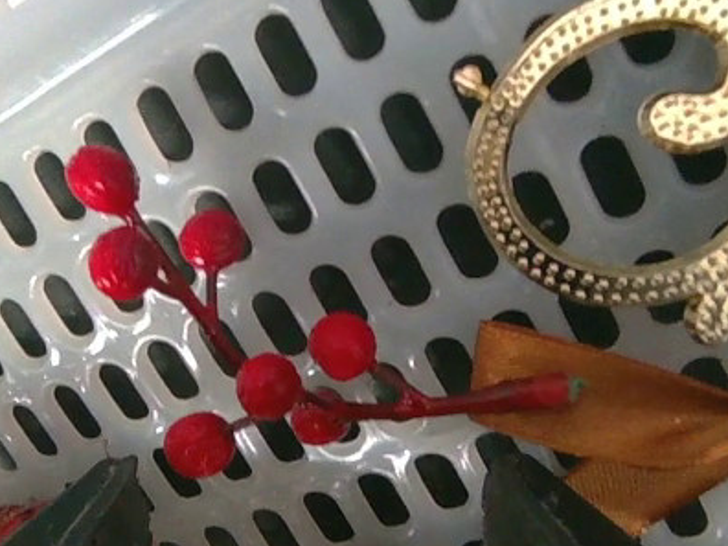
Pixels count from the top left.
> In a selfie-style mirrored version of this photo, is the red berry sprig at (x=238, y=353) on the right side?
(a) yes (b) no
a
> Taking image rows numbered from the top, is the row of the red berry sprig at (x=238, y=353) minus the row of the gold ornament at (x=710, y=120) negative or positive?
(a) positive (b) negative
a
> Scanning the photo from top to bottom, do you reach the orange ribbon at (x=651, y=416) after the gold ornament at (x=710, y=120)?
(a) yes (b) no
a
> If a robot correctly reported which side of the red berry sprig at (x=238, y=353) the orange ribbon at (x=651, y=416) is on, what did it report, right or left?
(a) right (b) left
a
